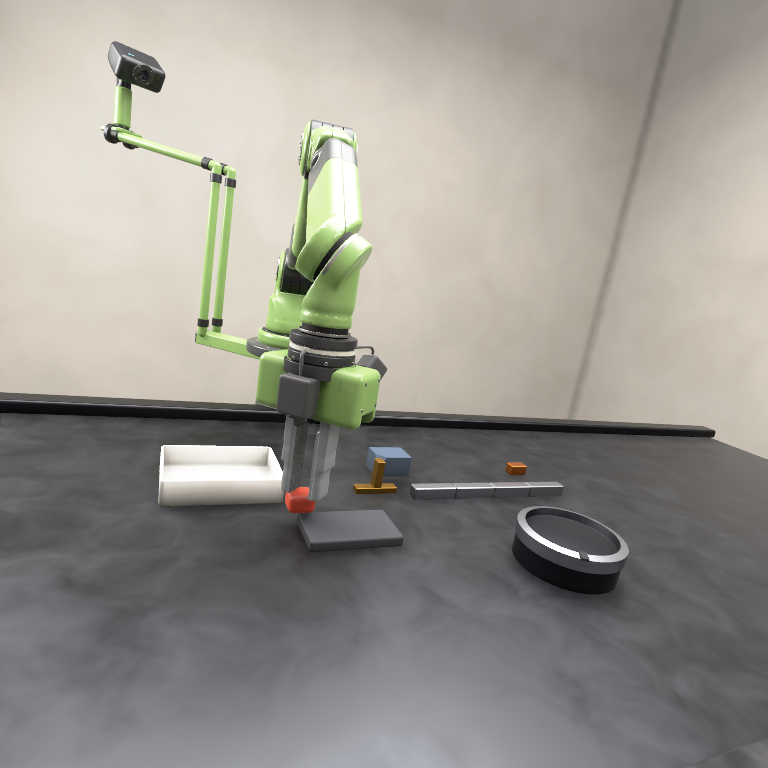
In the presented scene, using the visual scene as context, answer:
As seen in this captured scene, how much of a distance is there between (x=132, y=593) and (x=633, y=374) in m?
2.701

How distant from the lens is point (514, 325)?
8.870ft

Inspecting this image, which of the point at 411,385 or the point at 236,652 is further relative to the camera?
the point at 411,385

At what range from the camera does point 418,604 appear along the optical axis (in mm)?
444

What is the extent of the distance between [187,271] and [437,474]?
1666 millimetres

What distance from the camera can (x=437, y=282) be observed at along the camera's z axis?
8.107 feet

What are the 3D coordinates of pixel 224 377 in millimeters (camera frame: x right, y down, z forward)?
(-687, -28, 2213)

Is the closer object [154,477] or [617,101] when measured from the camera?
[154,477]

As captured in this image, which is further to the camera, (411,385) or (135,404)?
(411,385)

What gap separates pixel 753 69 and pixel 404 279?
5.649 ft

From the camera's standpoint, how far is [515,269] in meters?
2.615

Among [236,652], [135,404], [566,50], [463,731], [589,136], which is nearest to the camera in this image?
[463,731]

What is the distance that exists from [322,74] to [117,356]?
1.383 m

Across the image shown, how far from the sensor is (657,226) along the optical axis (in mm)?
2574

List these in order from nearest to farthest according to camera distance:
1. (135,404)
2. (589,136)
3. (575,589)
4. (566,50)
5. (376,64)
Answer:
(575,589)
(135,404)
(376,64)
(566,50)
(589,136)

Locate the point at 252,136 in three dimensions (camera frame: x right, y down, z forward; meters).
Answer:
(-0.514, -0.967, 2.007)

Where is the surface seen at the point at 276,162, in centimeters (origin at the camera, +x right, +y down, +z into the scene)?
(-43.2, -89.0, 206.4)

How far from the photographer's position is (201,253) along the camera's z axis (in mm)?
2050

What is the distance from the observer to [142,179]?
1.909 m

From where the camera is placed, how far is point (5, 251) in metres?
1.812

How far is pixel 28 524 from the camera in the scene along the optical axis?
18.25 inches

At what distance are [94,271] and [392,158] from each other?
1291mm

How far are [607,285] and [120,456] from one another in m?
2.778
